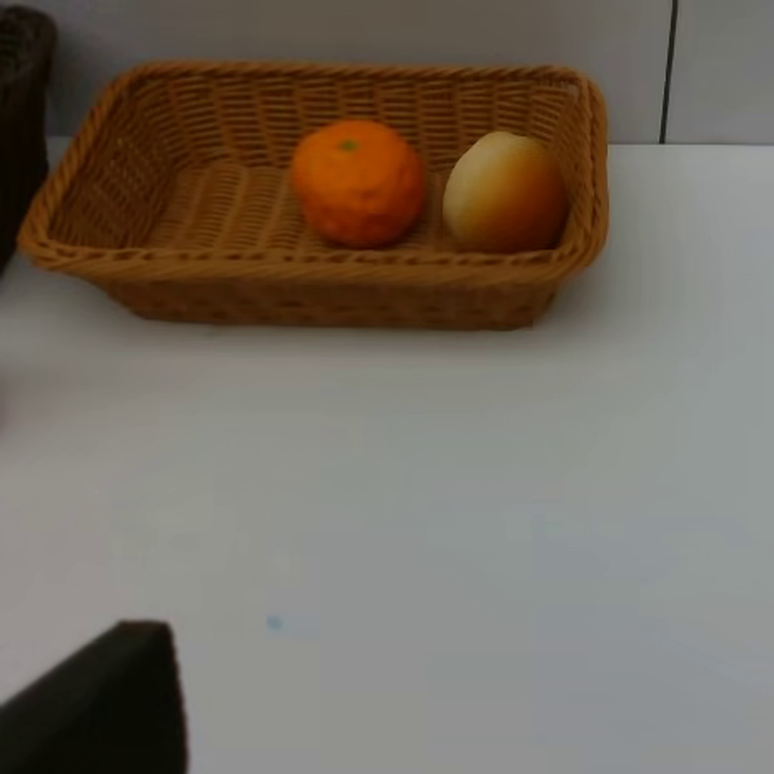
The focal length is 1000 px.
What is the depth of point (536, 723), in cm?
39.8
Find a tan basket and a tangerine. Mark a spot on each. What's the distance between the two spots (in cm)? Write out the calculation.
Tan basket: pixel (318, 298), depth ≈ 52.8 cm
Tangerine: pixel (358, 182), depth ≈ 55.6 cm
Gap in the image plane ≈ 6.9 cm
Depth gap = 55.6 − 52.8 = 2.8 cm
Total distance = √(gap in the image plane² + depth gap²) = √(6.9² + 2.8²) = 7.4 cm
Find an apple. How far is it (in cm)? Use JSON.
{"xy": [503, 190], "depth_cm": 52.5}
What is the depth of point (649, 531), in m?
0.462
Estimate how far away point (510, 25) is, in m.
0.634
